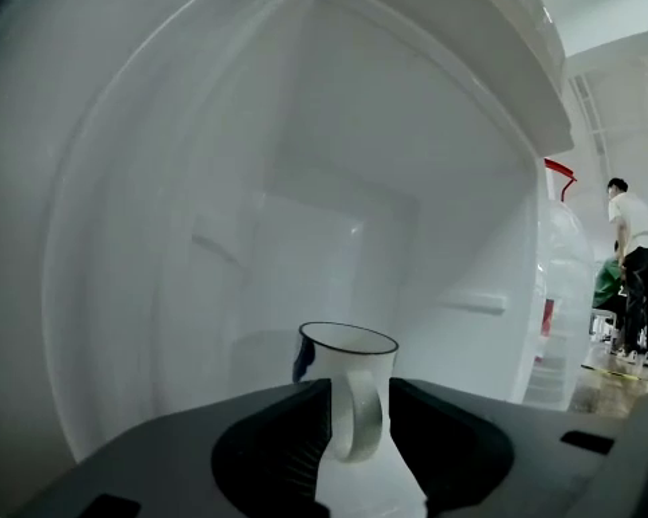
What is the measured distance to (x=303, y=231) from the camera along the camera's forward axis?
223 millimetres

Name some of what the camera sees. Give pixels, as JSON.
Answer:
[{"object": "clear cup", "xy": [341, 356]}, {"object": "person", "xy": [636, 273]}]

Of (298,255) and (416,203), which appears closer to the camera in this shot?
(298,255)

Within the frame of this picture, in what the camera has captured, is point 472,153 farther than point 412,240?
No

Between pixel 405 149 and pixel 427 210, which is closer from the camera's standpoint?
pixel 405 149

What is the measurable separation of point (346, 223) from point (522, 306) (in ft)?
0.649

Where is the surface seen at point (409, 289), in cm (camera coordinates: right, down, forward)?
(10.8, 3.7, 23.8)

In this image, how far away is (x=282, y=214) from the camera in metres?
0.218

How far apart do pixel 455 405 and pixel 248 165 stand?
0.822ft

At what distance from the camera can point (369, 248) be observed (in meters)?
0.243

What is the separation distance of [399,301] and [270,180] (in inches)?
8.30

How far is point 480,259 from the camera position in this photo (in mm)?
160

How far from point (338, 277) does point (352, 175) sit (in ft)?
0.411

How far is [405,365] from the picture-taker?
0.214 meters

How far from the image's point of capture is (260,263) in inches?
8.21

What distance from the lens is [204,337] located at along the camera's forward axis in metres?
0.188

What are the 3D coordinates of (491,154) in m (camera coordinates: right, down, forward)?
(0.153, -0.106, 0.145)

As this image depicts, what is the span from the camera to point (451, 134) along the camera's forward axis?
15.0 cm
